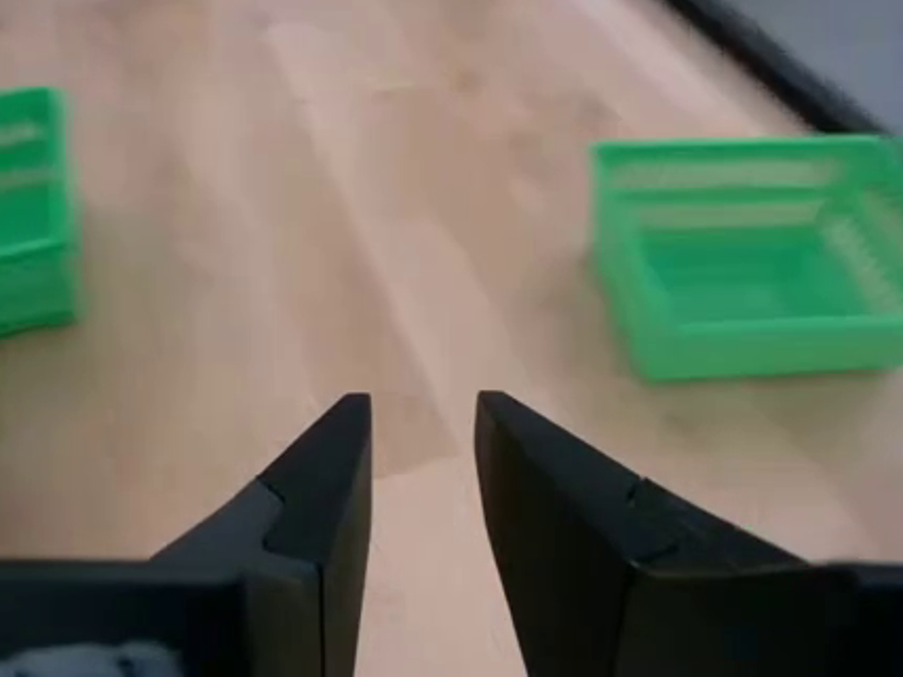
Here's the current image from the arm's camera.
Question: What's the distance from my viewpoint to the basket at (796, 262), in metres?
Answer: 0.350 m

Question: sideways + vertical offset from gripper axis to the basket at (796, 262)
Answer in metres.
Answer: right by 0.217 m and down by 0.049 m

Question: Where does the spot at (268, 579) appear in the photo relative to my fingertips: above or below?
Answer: below

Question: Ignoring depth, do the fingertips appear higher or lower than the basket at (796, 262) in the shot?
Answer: lower

